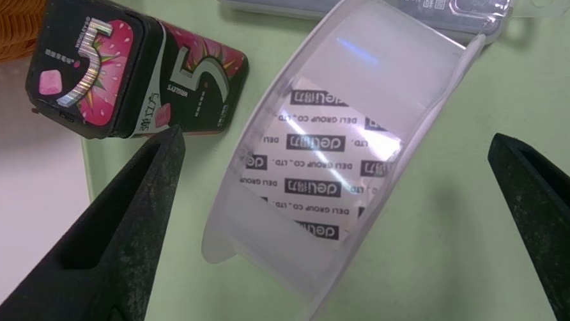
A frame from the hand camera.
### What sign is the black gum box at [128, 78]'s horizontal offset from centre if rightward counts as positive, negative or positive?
negative

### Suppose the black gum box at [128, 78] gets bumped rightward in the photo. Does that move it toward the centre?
yes

